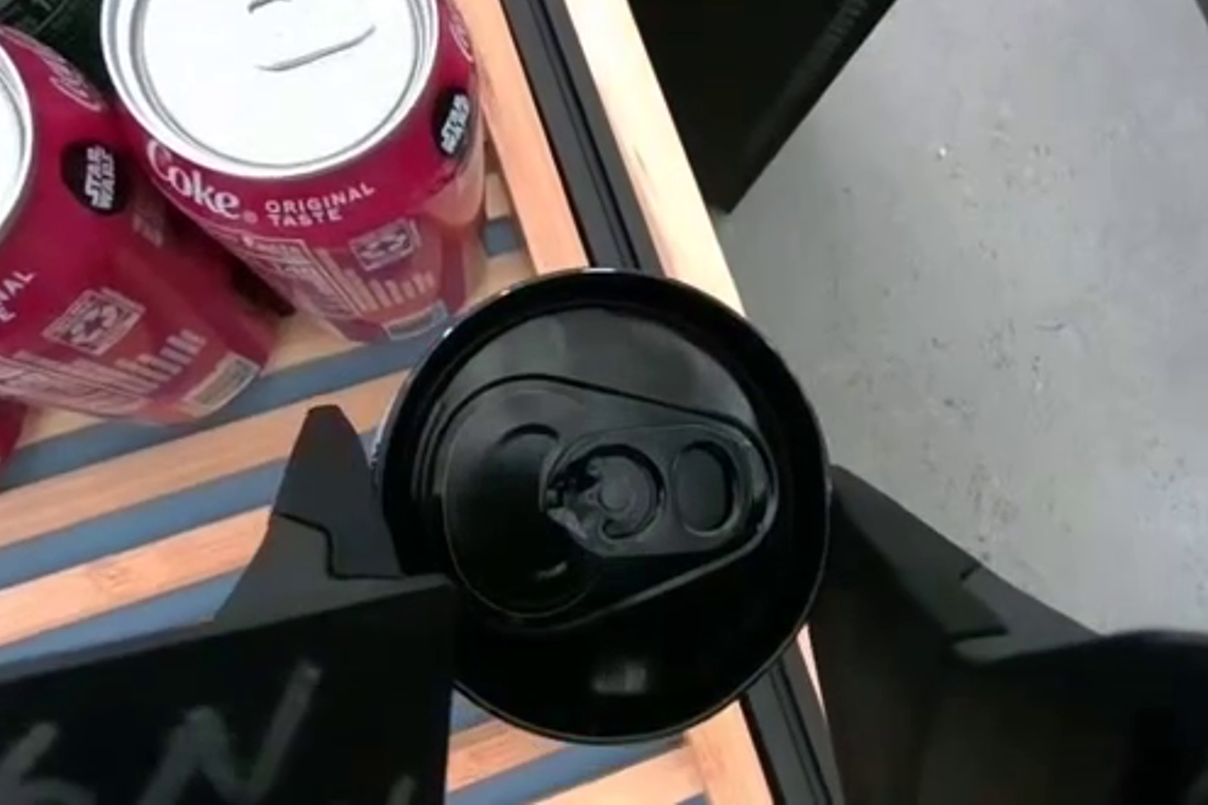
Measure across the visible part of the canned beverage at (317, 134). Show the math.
Actual size ≈ 5.7 cm
Edge pixels: (135, 134), (479, 134)
Apparent size = 479 - 135 = 344 px
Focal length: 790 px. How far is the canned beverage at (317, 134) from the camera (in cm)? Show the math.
Distance from the camera = focal length × actual size / apparent size = 790 × 5.7 / 344 = 13.1 cm
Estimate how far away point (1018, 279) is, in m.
1.111
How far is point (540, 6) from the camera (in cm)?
25.4
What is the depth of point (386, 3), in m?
0.133
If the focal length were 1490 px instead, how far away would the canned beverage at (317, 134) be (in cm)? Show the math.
Distance from the camera = focal length × actual size / apparent size = 1490 × 5.7 / 344 = 24.7 cm
